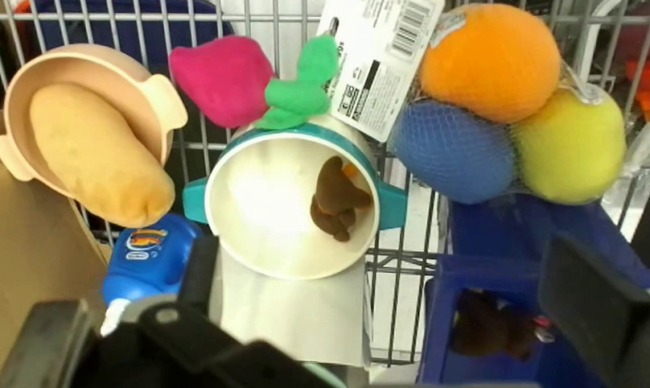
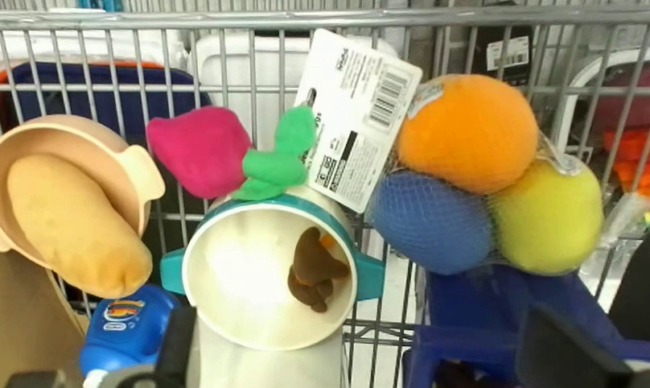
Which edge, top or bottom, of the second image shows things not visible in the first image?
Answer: Top
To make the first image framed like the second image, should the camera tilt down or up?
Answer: Up
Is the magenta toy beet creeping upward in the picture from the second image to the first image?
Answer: Yes
